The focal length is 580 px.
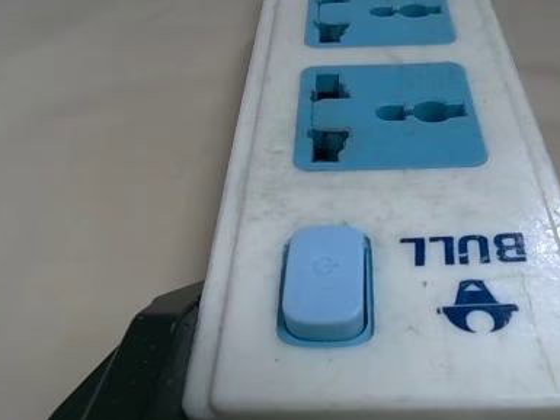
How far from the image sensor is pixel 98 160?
6.30 inches

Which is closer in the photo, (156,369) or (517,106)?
(156,369)

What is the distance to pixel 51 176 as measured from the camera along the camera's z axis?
0.157 m

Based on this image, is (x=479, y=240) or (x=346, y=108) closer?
(x=479, y=240)

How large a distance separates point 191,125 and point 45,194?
42 millimetres

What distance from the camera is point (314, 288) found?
0.074 metres

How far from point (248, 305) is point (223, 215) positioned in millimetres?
19

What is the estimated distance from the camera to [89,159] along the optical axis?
0.528 feet

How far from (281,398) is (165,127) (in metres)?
0.115

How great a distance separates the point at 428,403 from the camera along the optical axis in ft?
0.212

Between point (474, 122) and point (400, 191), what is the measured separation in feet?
0.074

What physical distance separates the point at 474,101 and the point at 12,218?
4.42 inches

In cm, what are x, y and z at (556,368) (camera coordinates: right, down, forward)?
(3.3, 1.9, 6.5)

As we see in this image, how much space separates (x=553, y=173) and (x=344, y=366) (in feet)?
0.161

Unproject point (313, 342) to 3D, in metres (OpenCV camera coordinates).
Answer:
(0.004, 0.017, 0.072)

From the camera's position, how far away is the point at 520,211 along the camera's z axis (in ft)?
0.276

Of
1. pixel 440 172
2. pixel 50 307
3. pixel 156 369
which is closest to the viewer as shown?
pixel 156 369

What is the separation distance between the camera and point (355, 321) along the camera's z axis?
7.1 centimetres

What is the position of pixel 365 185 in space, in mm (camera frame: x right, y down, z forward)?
(14, -4, 92)

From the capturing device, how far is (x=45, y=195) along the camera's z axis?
6.00 inches

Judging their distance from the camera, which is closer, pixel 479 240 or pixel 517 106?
pixel 479 240

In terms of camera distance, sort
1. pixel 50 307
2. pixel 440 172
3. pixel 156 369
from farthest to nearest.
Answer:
1. pixel 50 307
2. pixel 440 172
3. pixel 156 369

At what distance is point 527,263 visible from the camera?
7.7 centimetres
